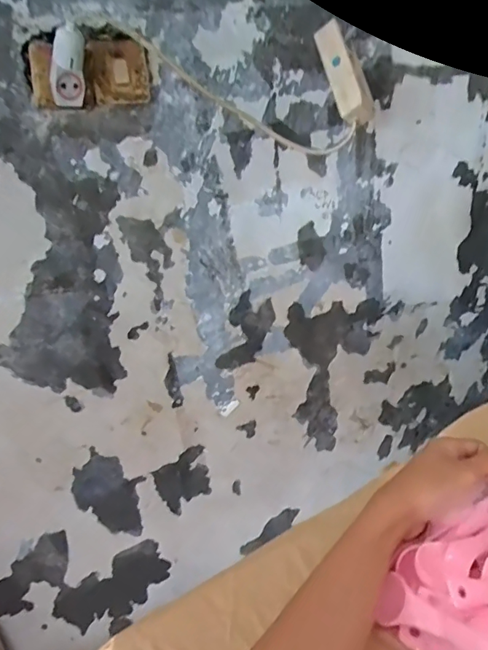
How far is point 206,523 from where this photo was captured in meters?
1.03

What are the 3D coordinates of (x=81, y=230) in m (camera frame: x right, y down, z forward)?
(-0.250, -0.146, 0.702)

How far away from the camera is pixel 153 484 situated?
937 millimetres

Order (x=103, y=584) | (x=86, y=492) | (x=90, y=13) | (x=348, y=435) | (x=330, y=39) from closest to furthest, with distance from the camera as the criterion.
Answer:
(x=90, y=13), (x=330, y=39), (x=86, y=492), (x=103, y=584), (x=348, y=435)

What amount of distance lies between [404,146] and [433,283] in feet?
1.03

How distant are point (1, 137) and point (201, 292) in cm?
38.0

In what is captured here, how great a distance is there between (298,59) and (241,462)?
0.79 metres

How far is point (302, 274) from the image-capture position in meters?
0.89

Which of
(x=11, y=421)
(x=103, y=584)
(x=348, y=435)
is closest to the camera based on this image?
(x=11, y=421)

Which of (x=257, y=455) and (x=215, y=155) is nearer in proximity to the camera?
(x=215, y=155)

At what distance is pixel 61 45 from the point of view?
56.4cm

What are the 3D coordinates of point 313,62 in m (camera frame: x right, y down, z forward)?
(0.113, -0.429, 0.745)

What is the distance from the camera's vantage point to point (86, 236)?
0.71 m

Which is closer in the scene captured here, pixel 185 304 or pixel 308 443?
pixel 185 304

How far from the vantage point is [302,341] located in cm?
95.0

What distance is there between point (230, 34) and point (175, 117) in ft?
0.48

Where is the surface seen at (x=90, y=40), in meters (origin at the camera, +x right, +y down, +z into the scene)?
(-0.207, -0.385, 0.618)

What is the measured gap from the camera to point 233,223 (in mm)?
801

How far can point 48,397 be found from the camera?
0.79 metres

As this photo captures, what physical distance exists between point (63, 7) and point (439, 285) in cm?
87.1

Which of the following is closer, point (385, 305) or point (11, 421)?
point (11, 421)

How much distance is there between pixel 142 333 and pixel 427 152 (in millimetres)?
653

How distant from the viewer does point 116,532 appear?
0.94 m
